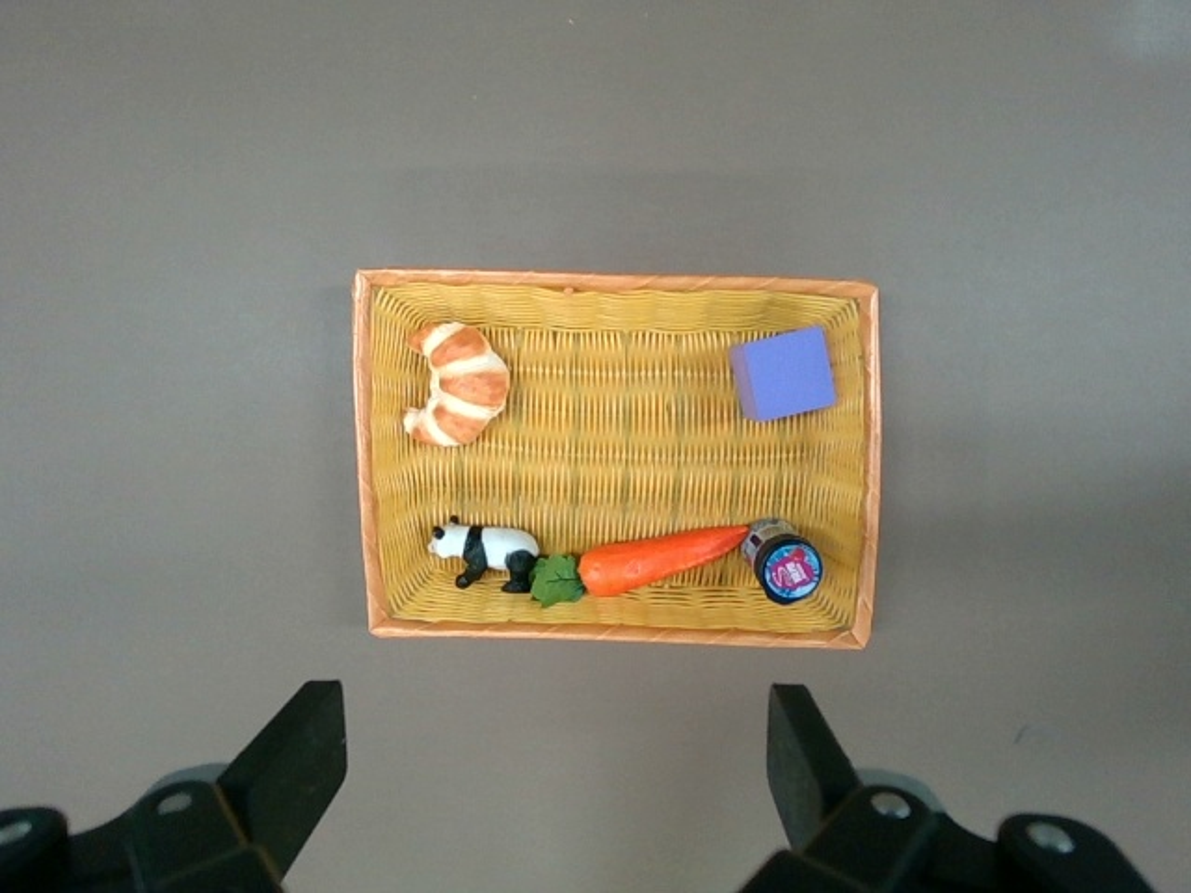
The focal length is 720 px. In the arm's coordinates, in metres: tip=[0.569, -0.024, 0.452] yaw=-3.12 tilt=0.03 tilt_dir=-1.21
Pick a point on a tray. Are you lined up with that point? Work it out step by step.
Tray: pixel (615, 289)
Where the gripper would land: (595, 494)
Gap right in the picture ≈ 0.020 m
Gap up in the picture ≈ 0.163 m
Picture right, in the arm's axes = (cos(yaw), sin(yaw)) = (cos(-3.12), sin(-3.12)) = (-1.000, -0.022)
Picture up, in the arm's axes = (-sin(yaw), cos(yaw)) = (0.022, -1.000)
Move = gap right × picture right + gap up × picture up = 0.020 × (-1.000, -0.022) + 0.163 × (0.022, -1.000) = (-0.016, -0.163) m
New position = tip + move = (0.569, -0.024) + (-0.016, -0.163) = (0.553, -0.187) m
Length of the move = √((-0.016)² + (-0.163)²) = 0.164 m
Lined up (within 0.02 m)? 0.164 ≥ 0.02, so no
